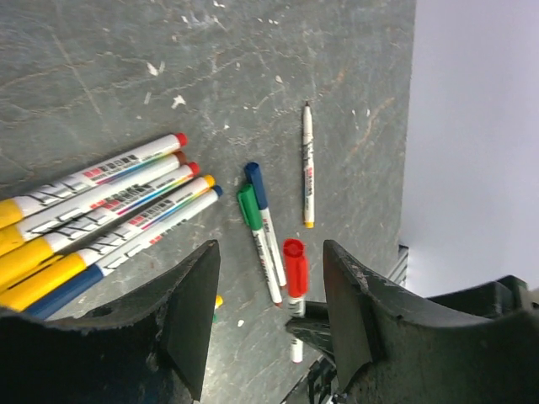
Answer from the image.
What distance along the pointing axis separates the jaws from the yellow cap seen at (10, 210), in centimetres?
1.0 cm.
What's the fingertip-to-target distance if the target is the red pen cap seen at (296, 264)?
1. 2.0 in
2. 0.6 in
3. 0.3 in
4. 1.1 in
4. 1.1 in
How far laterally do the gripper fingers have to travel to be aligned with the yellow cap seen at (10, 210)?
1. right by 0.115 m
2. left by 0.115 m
2. left by 0.115 m
